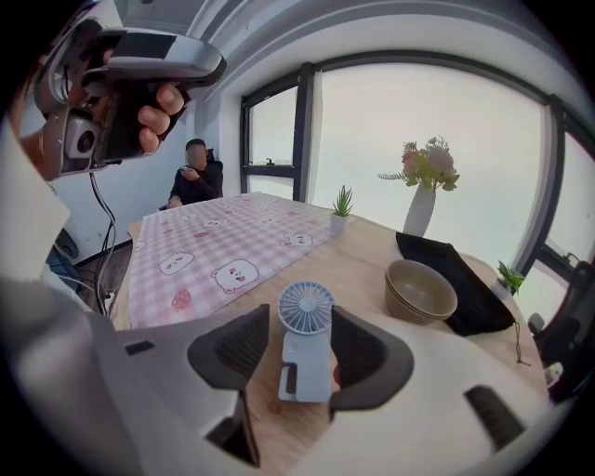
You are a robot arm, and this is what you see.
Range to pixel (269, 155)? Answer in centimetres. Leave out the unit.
133.5
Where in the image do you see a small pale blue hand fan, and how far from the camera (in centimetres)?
(304, 344), 11.8 cm
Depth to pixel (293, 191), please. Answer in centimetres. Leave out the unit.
116.3
